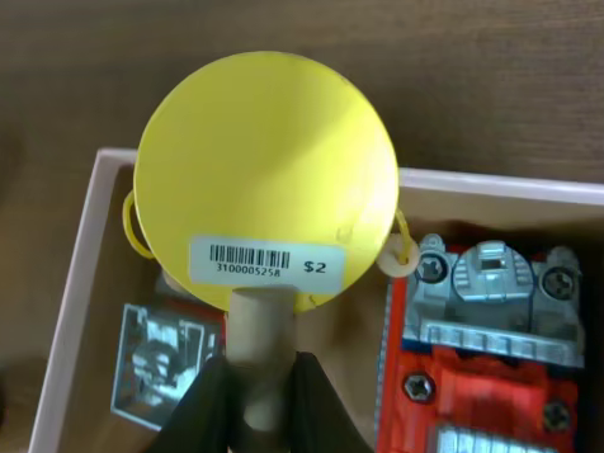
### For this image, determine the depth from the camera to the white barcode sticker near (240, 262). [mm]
About 82 millimetres

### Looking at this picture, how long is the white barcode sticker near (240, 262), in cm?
About 3.1 centimetres

